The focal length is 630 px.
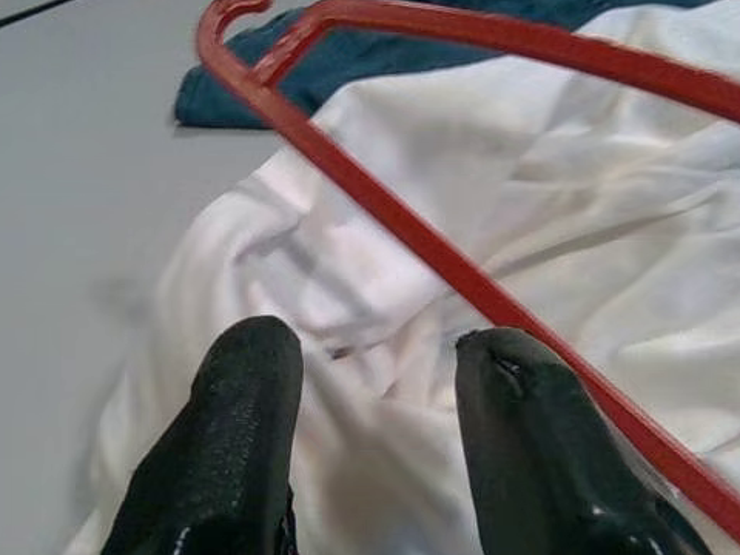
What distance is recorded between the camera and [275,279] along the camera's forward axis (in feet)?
0.555

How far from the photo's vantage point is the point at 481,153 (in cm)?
19.7

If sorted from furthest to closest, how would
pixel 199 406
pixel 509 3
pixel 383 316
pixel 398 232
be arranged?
1. pixel 509 3
2. pixel 383 316
3. pixel 398 232
4. pixel 199 406

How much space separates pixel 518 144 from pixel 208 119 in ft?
0.790

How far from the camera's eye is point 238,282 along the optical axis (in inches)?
6.18

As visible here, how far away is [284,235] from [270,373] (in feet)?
0.318

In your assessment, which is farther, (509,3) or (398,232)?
(509,3)

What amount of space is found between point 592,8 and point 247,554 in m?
0.421

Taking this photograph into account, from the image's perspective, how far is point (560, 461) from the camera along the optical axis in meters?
0.065

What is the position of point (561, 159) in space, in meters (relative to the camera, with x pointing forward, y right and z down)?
(0.204, 0.061, -0.037)

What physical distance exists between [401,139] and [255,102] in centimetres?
6.2

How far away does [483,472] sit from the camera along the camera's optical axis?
81 millimetres

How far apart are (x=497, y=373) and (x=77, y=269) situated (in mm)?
264

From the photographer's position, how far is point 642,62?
13.5 centimetres

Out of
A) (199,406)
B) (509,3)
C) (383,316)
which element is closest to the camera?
(199,406)

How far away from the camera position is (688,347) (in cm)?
18.0

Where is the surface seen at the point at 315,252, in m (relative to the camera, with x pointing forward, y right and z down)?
(0.178, -0.016, -0.007)

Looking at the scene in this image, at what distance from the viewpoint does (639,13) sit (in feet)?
0.677

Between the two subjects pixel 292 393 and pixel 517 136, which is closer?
pixel 292 393

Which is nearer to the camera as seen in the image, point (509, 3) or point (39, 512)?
point (39, 512)

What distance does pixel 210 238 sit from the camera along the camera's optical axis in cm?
16.2

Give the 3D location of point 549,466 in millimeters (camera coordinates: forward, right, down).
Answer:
(66, 19, 20)

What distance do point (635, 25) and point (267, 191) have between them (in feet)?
0.414
